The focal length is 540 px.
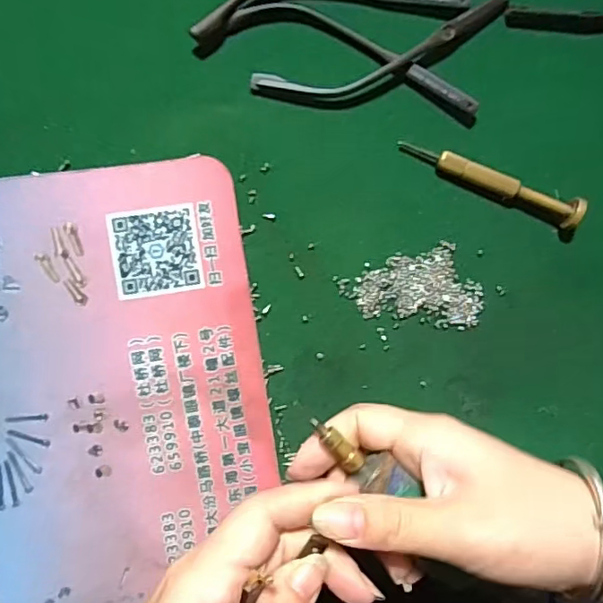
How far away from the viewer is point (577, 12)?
28.4 cm

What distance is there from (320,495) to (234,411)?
6.9 centimetres

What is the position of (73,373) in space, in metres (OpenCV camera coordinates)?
(-0.103, 0.033, 0.246)

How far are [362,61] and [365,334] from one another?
12.9 centimetres

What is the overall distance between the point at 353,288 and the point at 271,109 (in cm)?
9.2

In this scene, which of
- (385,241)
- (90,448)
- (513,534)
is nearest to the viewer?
(513,534)

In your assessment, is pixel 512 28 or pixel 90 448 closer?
pixel 90 448

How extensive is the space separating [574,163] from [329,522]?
21.8cm

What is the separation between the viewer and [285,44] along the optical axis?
0.879ft

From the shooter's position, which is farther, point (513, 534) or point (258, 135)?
point (258, 135)

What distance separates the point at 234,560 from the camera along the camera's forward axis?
0.180 metres

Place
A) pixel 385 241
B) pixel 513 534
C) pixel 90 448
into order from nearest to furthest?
1. pixel 513 534
2. pixel 90 448
3. pixel 385 241

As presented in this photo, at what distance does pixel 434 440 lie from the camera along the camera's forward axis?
0.209m

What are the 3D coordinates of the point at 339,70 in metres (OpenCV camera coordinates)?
(0.018, -0.107, 0.271)

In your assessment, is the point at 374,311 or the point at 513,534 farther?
the point at 374,311

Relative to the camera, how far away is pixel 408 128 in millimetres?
275

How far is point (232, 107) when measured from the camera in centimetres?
26.6

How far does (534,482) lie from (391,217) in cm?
13.9

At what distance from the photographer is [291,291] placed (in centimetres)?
26.2

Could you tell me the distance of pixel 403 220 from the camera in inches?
10.64

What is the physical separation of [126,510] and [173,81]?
19.9 cm

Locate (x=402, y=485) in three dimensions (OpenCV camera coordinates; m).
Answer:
(0.041, 0.075, 0.213)

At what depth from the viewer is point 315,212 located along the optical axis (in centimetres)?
26.7
